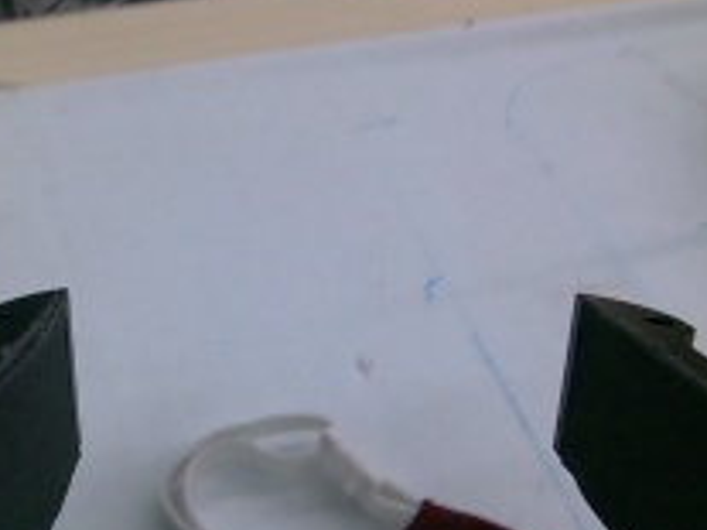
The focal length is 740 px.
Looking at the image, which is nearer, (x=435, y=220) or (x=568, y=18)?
(x=435, y=220)

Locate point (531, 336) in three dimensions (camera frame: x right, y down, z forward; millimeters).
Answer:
(48, 20, 214)

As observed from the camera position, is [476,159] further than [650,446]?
Yes

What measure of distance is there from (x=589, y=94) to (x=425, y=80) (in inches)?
2.34

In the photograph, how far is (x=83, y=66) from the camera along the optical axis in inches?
11.38

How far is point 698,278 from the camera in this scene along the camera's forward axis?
0.24 m

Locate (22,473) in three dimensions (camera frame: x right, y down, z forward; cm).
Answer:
(-3.8, 2.4, 7.9)

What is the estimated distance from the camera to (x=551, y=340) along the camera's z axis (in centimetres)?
21.4

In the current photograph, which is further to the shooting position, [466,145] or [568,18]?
[568,18]

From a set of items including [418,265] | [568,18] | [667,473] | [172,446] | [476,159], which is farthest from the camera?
[568,18]

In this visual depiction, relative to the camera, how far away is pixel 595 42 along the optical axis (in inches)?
12.12

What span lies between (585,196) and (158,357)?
0.480ft

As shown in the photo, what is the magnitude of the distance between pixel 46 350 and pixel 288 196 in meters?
0.15

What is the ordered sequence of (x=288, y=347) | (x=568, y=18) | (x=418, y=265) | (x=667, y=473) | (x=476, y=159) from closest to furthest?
(x=667, y=473), (x=288, y=347), (x=418, y=265), (x=476, y=159), (x=568, y=18)

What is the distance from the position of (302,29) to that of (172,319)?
17.1cm

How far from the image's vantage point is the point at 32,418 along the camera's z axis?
0.08 meters

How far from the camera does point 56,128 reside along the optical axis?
24.1 cm

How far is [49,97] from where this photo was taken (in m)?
0.25

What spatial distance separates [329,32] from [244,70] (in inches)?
2.55

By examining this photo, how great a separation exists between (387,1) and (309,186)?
5.59 inches

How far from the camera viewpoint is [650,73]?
299 millimetres

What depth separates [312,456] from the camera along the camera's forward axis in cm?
18.1

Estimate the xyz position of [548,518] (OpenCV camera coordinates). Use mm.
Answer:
(45, 60, 181)
